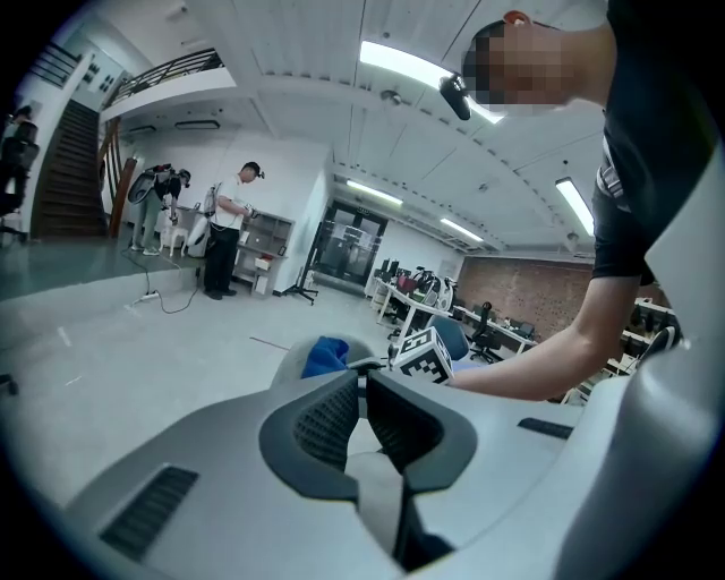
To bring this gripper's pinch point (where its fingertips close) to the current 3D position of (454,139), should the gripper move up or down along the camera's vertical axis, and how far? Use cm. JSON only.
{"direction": "up", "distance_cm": 188.2}

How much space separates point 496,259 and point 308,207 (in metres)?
5.07

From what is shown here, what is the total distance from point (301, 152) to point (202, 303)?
2.88 metres

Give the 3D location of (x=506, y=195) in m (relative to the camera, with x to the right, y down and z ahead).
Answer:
(2.468, -1.555, 2.199)

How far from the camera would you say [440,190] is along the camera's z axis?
3.08 meters

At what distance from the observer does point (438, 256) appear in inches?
191.26

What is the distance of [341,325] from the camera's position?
8.712ft

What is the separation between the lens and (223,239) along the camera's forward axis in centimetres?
176.8

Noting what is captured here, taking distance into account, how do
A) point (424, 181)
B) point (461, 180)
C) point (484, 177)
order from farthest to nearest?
point (424, 181)
point (461, 180)
point (484, 177)

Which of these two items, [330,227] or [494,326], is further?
[330,227]

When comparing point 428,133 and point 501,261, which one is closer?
point 428,133

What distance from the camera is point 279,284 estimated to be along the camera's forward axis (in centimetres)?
286.1

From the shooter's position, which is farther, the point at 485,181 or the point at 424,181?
the point at 424,181

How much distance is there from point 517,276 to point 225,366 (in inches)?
221.60

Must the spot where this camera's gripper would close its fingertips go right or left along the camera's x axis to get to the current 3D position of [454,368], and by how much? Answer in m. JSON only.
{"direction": "right", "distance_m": 0.455}

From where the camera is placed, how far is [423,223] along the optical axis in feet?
15.10

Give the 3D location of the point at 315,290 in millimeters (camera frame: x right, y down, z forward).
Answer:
(-1134, 98, 4115)

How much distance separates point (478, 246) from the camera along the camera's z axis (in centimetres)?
437.9

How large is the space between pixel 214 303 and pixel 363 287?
370.6 cm

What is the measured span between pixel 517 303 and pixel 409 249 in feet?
10.37

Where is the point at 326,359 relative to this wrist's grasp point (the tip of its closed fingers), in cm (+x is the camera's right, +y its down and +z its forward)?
(-6.2, 6.0, 14.1)

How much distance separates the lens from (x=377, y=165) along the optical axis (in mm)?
2995

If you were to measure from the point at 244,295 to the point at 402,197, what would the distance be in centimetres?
371.7

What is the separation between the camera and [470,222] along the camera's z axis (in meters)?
3.83

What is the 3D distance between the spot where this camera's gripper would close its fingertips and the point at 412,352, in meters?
0.14

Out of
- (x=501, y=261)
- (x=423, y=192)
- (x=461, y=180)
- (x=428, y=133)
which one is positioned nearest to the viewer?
(x=428, y=133)

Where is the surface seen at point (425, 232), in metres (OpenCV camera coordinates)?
(1.832, -1.555, 4.662)
